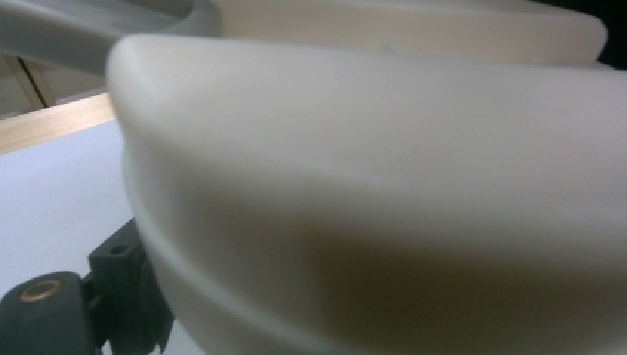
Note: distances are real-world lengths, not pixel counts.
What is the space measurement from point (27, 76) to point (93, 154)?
119.3cm

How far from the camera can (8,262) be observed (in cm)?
14.2

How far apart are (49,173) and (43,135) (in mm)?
101

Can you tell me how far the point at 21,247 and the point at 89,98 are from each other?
0.216 meters

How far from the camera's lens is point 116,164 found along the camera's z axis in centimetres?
19.8

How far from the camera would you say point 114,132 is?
0.743ft

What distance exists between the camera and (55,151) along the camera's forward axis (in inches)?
8.10

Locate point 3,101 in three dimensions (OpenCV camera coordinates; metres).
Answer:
(-0.993, -0.245, 1.023)

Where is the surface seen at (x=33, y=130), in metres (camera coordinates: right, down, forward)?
(-0.232, -0.039, 0.264)

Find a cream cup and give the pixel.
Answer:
[385,193]

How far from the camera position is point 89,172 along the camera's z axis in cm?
19.1

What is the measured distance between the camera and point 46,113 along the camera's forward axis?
0.286 m

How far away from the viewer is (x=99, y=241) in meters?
0.153

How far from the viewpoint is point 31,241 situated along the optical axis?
15.1 cm
